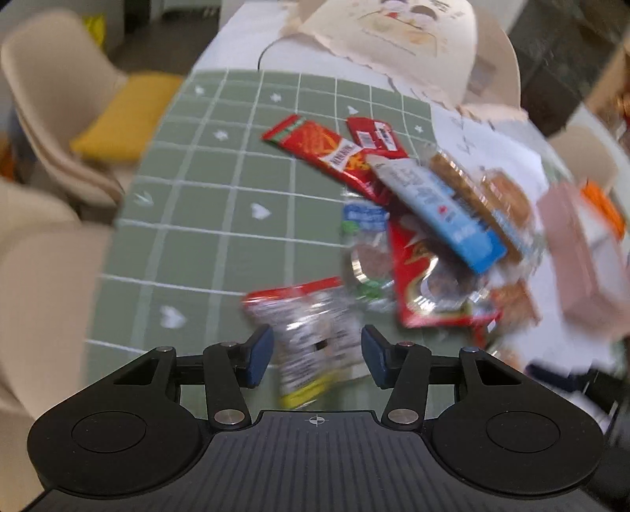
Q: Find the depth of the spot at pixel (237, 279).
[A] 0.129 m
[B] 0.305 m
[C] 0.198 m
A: C
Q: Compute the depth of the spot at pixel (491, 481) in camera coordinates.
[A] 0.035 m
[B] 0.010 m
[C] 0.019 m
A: A
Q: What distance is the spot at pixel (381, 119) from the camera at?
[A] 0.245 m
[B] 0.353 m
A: B
